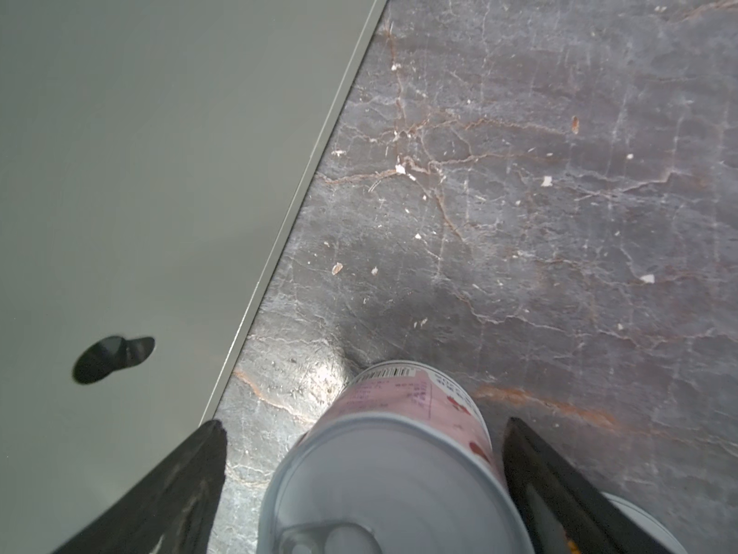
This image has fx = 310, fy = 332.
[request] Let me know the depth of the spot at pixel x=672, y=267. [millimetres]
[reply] Approximately 124 mm.
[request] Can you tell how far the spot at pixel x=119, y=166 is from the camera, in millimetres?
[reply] Approximately 73 mm.
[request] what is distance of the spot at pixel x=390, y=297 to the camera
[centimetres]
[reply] Approximately 14.7 cm.
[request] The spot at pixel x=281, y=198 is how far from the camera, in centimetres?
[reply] Approximately 14.0 cm.
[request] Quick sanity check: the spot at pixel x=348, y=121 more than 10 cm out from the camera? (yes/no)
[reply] Yes.
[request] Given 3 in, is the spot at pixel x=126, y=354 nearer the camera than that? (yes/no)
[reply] No.
